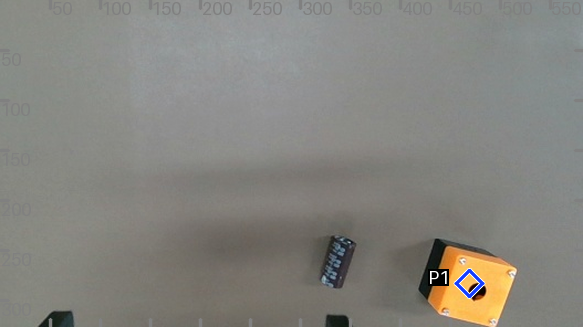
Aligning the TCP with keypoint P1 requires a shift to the right.
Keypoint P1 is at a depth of 19 in.
